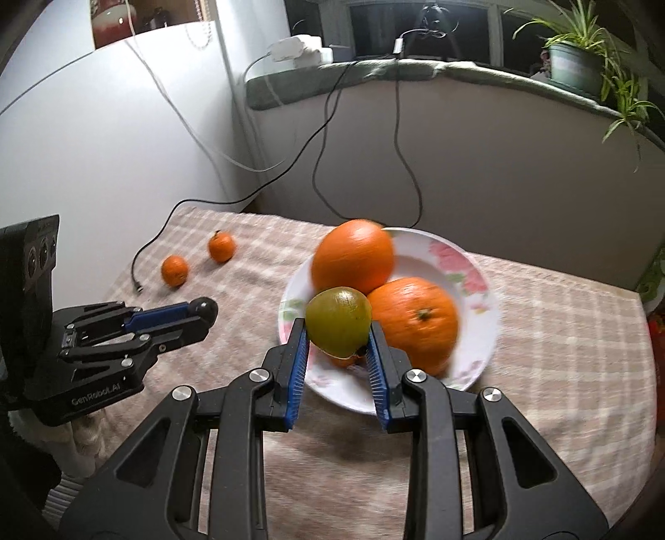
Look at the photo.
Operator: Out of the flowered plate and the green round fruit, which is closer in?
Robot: green round fruit
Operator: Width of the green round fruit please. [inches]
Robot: 1.1
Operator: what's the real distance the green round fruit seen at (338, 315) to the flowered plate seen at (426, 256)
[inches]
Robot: 6.3
